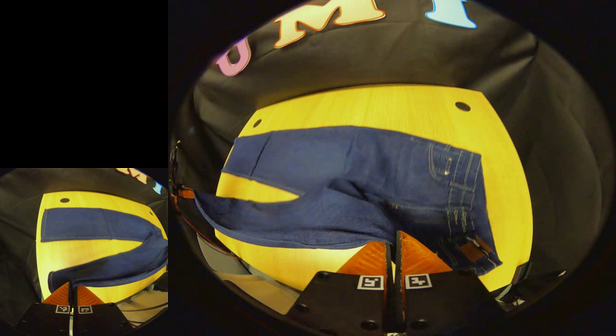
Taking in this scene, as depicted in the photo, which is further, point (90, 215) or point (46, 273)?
point (90, 215)

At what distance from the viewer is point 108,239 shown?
338 millimetres

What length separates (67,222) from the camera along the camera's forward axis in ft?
1.052

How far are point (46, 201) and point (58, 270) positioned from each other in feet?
1.373

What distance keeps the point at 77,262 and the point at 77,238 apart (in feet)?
0.337

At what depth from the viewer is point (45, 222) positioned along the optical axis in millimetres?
301

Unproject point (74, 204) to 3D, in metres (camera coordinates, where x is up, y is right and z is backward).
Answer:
(0.286, -0.044, -0.355)

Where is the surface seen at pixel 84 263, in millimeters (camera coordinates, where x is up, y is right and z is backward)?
(-46, 0, -291)

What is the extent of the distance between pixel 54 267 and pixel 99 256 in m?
0.176

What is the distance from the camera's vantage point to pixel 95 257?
1.000 ft

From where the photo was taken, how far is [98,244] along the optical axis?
0.321 meters

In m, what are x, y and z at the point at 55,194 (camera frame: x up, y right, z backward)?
(0.401, -0.161, -0.352)

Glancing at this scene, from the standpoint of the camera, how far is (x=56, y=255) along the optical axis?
0.909 feet

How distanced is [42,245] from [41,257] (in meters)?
0.051

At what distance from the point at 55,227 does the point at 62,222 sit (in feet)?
0.125

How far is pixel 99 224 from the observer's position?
35.0cm

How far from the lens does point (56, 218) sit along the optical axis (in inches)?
12.40

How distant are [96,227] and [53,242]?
7.76 inches

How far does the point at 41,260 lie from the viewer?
0.260 metres
